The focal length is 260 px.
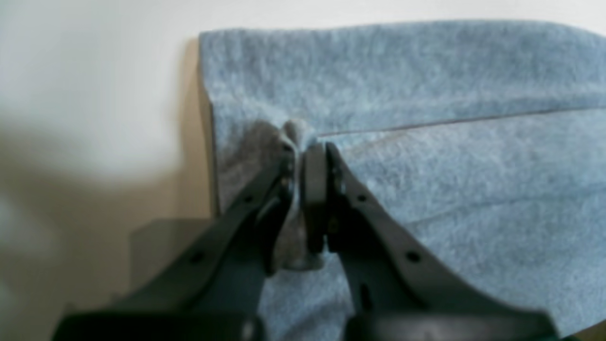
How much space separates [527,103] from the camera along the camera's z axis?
0.152 metres

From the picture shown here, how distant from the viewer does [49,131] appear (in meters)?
0.135

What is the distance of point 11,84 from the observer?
0.133 m

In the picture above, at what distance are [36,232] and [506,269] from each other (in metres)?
0.270

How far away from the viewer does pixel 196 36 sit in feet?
0.448

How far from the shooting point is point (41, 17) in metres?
0.132

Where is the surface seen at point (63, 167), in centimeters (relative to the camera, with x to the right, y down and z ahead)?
(-13.1, -0.3, 13.6)

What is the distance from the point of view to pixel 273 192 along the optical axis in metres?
0.090

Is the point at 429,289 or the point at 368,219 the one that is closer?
the point at 429,289

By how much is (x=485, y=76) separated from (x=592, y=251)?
0.430ft

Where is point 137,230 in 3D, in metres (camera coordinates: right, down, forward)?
(-0.093, 0.032, 0.140)

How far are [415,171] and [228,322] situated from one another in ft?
0.389

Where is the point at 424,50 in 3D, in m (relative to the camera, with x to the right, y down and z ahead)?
(0.066, -0.069, 0.145)

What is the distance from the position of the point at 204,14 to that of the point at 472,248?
0.198 m

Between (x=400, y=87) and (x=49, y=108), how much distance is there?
0.188 metres

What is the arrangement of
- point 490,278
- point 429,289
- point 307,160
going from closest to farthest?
point 429,289 < point 307,160 < point 490,278

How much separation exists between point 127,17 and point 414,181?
174 millimetres

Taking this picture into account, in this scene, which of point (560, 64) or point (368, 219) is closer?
point (368, 219)

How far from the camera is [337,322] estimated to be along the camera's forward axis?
138 millimetres

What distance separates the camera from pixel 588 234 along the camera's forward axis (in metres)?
0.157

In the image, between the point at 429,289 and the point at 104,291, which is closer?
the point at 429,289

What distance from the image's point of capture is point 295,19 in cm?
13.9

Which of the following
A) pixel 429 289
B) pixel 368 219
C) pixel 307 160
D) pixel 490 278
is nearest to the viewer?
pixel 429 289
